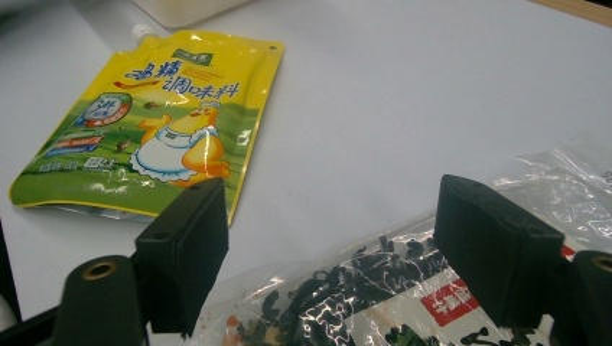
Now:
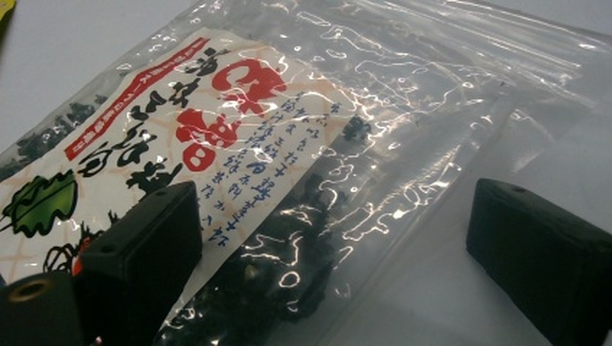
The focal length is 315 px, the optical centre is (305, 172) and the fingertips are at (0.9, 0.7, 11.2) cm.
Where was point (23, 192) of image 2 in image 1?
[398, 342]
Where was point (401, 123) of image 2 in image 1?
out of view
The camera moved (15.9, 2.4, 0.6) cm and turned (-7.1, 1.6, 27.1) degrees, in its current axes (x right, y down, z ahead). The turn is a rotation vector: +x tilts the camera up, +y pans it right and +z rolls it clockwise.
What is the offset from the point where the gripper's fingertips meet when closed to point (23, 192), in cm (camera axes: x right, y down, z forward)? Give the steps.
Match in image 1: (398, 342)
Lens distortion: small
Corrected for the turn = (398, 342) rotated by (7.1, -1.6, -27.1) degrees = (439, 240)
Parallax in x = 439 - 23 = 416 px
Pixels from centre = 439 - 305 = 134 px
Depth = (focal length × move right - pixels from centre × move ahead) / parallax = (315 × 15.9 - 134 × 0.6) / 416 = (5008.5 - 80.4) / 416 = 4928.1 / 416 = 11.8 cm
Right of the camera ≈ -10.7 cm
Down from the camera ≈ 0.8 cm
Offset = (right, down, depth) - fingertips = (-10.7, 0.8, 11.8) - (0.9, 0.7, 11.2) = (-11.6, 0.1, 0.6) cm
Would the fingertips close on that exact spot? no
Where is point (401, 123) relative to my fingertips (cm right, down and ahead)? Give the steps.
Match in image 1: out of view, so can't triangulate
Depth by eye ≈ 12.1 cm
Right of the camera = (x - centre x) × depth / focal length = (401 - 305) × 12.1 / 315 = 3.7 cm
Down from the camera = (y - centre y) × depth / focal length = (123 - 172) × 12.1 / 315 = -1.9 cm
Offset = (right, down, depth) - fingertips = (3.7, -1.9, 12.1) - (0.9, 0.7, 11.2) = (2.8, -2.6, 0.9) cm
Would the fingertips close on that exact spot? no
